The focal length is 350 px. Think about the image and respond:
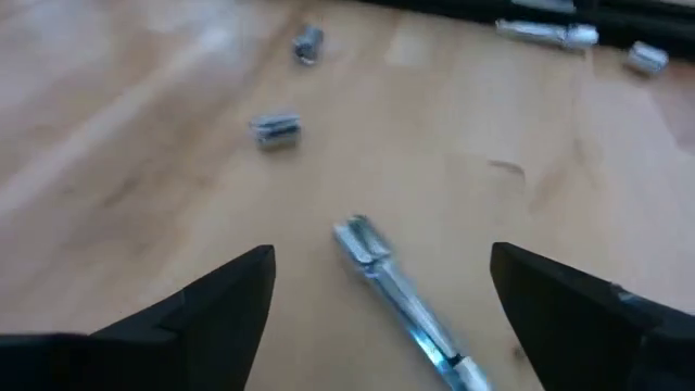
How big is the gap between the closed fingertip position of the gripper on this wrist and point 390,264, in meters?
0.014

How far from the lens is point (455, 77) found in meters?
0.234

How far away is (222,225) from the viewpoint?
141 millimetres

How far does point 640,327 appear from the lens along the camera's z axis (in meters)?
0.060

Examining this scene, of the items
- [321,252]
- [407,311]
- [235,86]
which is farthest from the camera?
[235,86]

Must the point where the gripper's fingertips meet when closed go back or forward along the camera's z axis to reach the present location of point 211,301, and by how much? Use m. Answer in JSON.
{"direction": "back", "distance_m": 0.041}

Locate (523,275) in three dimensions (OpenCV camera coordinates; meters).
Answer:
(0.044, 0.019, 0.087)

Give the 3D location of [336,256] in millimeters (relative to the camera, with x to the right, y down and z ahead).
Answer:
(-5, 23, 135)

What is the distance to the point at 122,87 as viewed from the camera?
0.653 ft

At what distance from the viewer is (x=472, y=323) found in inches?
4.80

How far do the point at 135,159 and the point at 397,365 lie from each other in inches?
5.70

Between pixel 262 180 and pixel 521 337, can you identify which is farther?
pixel 262 180

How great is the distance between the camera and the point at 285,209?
149mm

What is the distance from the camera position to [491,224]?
5.98 inches

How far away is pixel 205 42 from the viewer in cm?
24.1

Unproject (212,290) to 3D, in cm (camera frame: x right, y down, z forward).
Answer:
(-2.9, 1.9, 7.3)

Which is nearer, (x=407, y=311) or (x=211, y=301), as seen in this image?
(x=211, y=301)

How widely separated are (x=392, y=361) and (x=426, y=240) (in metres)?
0.050

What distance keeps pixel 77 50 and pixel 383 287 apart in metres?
0.246

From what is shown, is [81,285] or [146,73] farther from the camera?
[146,73]

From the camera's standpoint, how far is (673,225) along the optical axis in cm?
16.0

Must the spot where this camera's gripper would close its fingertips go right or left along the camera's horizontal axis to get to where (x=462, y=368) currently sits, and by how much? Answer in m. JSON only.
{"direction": "right", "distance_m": 0.024}

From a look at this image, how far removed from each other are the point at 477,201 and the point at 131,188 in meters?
0.153

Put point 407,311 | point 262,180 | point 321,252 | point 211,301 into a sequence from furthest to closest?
point 262,180 > point 321,252 > point 407,311 > point 211,301

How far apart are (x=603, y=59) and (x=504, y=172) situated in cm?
18.2

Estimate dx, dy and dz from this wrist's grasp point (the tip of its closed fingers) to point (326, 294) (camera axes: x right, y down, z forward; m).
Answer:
(-0.019, 0.016, 0.016)

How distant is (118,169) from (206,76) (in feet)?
0.278
